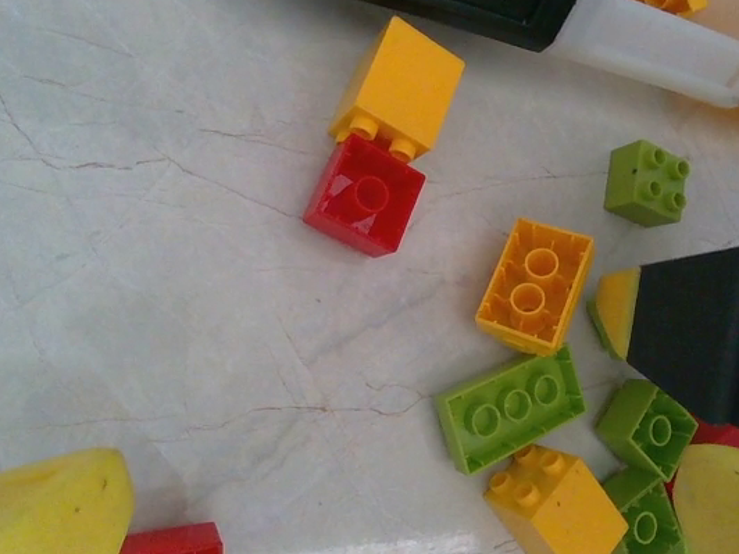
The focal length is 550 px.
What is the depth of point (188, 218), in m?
0.185
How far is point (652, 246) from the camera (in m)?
0.277
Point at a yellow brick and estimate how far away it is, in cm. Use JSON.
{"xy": [549, 500], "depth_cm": 19.9}
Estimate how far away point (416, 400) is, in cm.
21.4
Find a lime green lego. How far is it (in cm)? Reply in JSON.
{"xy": [493, 414], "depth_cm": 21.6}
